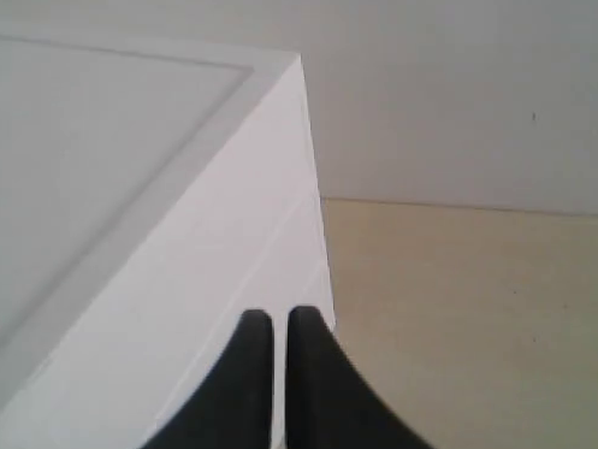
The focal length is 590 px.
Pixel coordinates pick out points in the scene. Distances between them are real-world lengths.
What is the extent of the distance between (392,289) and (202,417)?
1.468 ft

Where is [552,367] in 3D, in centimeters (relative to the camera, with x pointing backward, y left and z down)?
(-44.6, -18.3, 10.3)

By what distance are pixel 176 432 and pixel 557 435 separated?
0.397 metres

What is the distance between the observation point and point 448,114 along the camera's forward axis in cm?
49.1

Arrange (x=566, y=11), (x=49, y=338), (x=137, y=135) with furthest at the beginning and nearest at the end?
(x=566, y=11) > (x=137, y=135) > (x=49, y=338)

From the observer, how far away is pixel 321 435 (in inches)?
3.02

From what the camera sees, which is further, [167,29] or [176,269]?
[167,29]

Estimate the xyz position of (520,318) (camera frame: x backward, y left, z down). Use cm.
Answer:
(-47.9, -17.3, 7.3)

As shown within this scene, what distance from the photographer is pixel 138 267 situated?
0.228 m

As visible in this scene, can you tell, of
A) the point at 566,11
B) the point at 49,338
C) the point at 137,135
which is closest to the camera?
the point at 49,338

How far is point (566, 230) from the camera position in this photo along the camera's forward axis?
53.9 centimetres

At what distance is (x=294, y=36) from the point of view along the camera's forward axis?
464 millimetres

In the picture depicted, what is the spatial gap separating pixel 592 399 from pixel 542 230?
0.542 ft

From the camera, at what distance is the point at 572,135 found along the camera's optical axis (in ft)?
1.574

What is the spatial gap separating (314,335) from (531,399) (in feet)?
1.232

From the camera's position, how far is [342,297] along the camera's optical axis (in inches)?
20.28

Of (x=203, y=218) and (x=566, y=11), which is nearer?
(x=203, y=218)

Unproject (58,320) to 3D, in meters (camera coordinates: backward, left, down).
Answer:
(-0.205, 0.083, 0.033)

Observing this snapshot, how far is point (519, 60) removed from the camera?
1.443 feet

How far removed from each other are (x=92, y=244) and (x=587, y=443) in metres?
0.345

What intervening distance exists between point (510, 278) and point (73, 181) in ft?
1.238

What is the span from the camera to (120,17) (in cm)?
48.1

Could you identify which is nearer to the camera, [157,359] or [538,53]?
[157,359]
